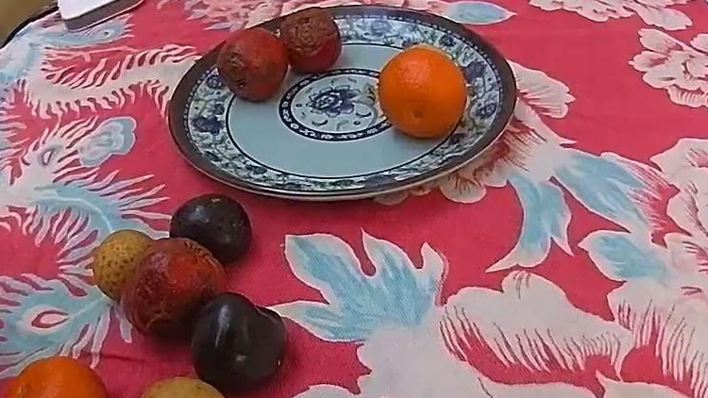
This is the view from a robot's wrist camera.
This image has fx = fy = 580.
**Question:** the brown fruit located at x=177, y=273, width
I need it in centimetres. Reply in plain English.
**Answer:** The brown fruit located at x=177, y=273 has a width of 3.0 centimetres.

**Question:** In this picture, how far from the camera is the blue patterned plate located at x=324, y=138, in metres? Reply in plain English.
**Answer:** The z-distance from the camera to the blue patterned plate located at x=324, y=138 is 0.232 metres.

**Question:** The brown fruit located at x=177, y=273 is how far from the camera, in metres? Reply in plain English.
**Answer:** In this image, the depth of the brown fruit located at x=177, y=273 is roughly 0.163 metres.

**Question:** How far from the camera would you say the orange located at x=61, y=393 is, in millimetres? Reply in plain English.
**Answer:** The orange located at x=61, y=393 lies at roughly 149 millimetres from the camera.

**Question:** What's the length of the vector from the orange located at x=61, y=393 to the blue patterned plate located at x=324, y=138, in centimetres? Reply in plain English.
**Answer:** The orange located at x=61, y=393 and the blue patterned plate located at x=324, y=138 are 14.4 centimetres apart.

